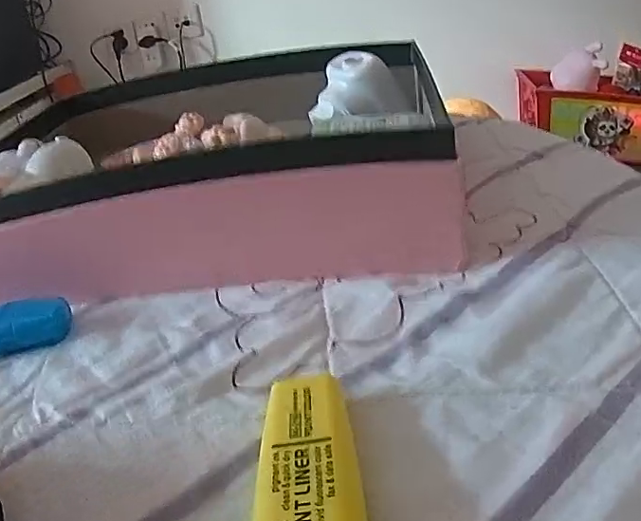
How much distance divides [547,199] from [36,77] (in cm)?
134.9

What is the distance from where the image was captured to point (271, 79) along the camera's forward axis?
423 millimetres

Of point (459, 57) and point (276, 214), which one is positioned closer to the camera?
point (276, 214)

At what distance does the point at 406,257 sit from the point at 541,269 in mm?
53

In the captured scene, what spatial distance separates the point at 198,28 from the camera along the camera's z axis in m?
1.356

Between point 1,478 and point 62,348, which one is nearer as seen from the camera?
point 1,478

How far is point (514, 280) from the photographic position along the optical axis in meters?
0.213

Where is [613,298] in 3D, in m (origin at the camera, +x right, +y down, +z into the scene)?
(0.106, 0.008, 0.196)

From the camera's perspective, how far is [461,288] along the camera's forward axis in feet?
0.695

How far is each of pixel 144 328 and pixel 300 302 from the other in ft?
0.201

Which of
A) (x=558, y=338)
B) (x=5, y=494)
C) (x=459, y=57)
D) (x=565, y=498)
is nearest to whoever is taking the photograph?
(x=565, y=498)

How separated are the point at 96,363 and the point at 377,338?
0.340ft

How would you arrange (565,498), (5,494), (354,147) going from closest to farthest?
1. (565,498)
2. (5,494)
3. (354,147)

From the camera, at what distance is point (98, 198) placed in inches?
8.91

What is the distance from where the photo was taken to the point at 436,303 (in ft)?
0.673

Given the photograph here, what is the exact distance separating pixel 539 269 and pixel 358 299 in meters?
0.072

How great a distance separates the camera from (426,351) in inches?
7.18

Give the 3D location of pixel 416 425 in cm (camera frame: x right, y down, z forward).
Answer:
(2.7, 4.5, 15.4)

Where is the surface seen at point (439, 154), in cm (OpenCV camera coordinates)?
(4.2, -4.0, 20.8)

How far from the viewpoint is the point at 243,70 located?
42.4 cm

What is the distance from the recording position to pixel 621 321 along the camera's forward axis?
184 millimetres

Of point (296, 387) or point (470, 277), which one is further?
point (470, 277)

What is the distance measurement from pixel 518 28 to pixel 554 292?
4.177 feet
